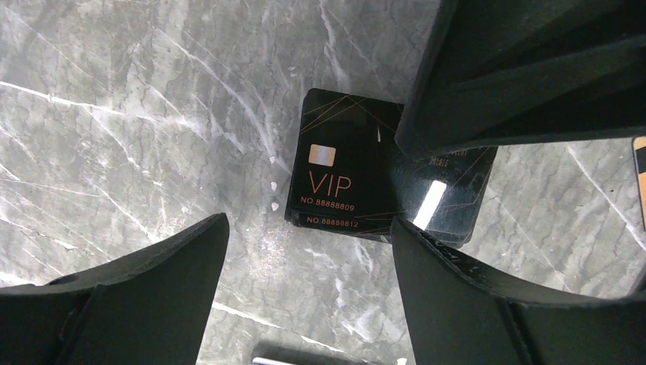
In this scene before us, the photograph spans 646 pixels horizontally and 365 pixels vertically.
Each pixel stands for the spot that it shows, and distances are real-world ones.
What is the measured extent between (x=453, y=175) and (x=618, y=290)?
12.0 centimetres

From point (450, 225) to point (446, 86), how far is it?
0.083m

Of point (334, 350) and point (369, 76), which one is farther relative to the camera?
point (334, 350)

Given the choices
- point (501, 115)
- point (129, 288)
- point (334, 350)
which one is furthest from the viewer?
point (334, 350)

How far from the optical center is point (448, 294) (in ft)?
0.272

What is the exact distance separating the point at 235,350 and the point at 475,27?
19.9 centimetres

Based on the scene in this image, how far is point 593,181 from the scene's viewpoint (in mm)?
157

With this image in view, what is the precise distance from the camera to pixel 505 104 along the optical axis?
92 millimetres

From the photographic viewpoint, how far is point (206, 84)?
0.148m

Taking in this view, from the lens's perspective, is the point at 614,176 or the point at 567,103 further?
the point at 614,176

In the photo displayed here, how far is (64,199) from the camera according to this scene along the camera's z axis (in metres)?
0.168

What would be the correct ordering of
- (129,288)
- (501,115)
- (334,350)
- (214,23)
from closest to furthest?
(129,288) < (501,115) < (214,23) < (334,350)

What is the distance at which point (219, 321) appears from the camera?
188 millimetres

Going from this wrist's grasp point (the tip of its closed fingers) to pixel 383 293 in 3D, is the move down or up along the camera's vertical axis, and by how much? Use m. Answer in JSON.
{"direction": "down", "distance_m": 0.042}

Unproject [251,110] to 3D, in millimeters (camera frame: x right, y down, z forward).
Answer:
(-33, -34, 151)

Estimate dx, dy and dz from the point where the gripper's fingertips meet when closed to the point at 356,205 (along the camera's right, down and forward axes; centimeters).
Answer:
(2.2, -0.7, 0.6)

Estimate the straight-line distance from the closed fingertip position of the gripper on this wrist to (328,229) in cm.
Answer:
1.8

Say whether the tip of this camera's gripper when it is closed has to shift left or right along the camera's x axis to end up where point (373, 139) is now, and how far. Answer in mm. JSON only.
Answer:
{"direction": "right", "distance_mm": 29}

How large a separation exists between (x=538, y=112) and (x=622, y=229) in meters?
0.126

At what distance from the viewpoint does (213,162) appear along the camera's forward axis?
15.9cm

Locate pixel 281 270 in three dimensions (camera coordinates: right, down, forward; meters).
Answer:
(-0.022, 0.046, 0.177)

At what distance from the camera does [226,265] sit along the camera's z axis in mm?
177

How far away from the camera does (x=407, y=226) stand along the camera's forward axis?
0.418ft

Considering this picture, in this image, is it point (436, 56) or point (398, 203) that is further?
point (398, 203)

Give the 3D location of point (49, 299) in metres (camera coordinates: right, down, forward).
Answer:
(-0.044, 0.019, 0.052)

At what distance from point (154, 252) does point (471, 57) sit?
0.105 metres

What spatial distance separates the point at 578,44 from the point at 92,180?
0.197 metres
